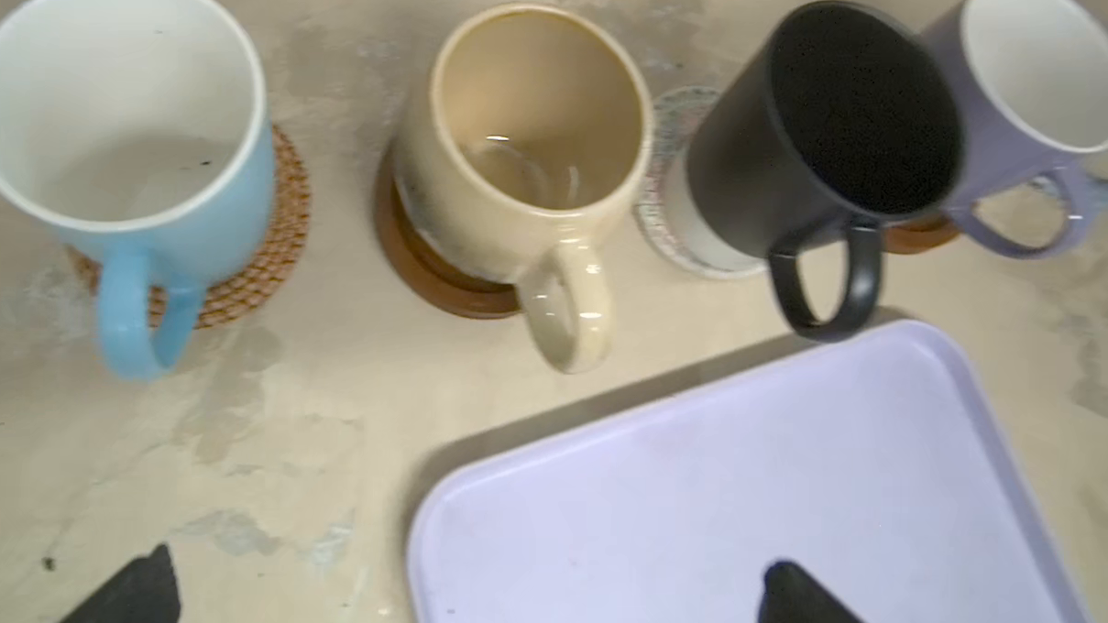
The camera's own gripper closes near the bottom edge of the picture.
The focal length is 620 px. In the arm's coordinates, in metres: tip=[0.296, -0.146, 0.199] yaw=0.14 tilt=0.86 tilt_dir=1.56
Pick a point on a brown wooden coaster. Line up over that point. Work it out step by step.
Brown wooden coaster: pixel (294, 224)
Spot straight below the gripper: (396, 543)
Offset right in the image ≈ -0.053 m
Offset up in the image ≈ 0.130 m
Image right, in the arm's axes = (cos(yaw), sin(yaw)) = (cos(0.14), sin(0.14)) = (0.990, 0.140)
Image up, in the arm's axes = (-sin(yaw), cos(yaw)) = (-0.140, 0.990)
Move = offset right × image right + offset up × image up = -0.053 × (0.990, 0.140) + 0.130 × (-0.140, 0.990) = (-0.071, 0.121) m
Goal = tip + move = (0.296, -0.146) + (-0.071, 0.121) = (0.225, -0.025) m
Distance to move = √((-0.071)² + 0.121²) = 0.140 m
Already lined up (within 0.02 m)? 0.140 ≥ 0.02, so no
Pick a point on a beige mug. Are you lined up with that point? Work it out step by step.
Beige mug: pixel (564, 117)
Spot straight below the gripper: (396, 543)
Offset right in the image ≈ 0.065 m
Offset up in the image ≈ 0.167 m
Image right, in the arm's axes = (cos(yaw), sin(yaw)) = (cos(0.14), sin(0.14)) = (0.990, 0.140)
Image up, in the arm's axes = (-sin(yaw), cos(yaw)) = (-0.140, 0.990)
Move = offset right × image right + offset up × image up = 0.065 × (0.990, 0.140) + 0.167 × (-0.140, 0.990) = (0.041, 0.174) m
Goal = tip + move = (0.296, -0.146) + (0.041, 0.174) = (0.337, 0.028) m
Distance to move = √(0.041² + 0.174²) = 0.179 m
Lined up (within 0.02 m)? 0.179 ≥ 0.02, so no
